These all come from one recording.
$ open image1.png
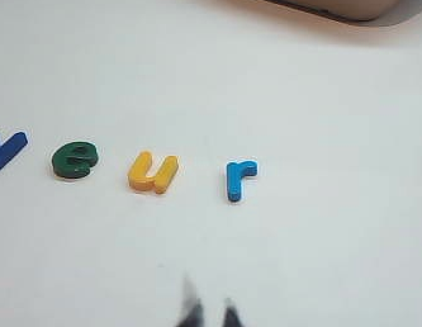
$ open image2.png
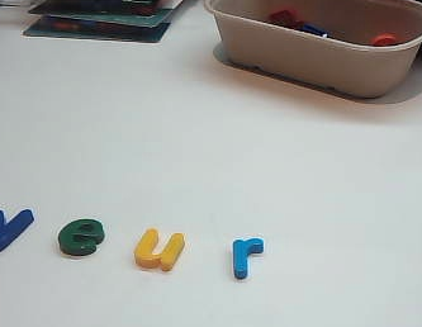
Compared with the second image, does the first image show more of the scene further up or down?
Down.
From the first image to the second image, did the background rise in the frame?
No.
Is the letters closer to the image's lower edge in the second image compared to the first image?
Yes.
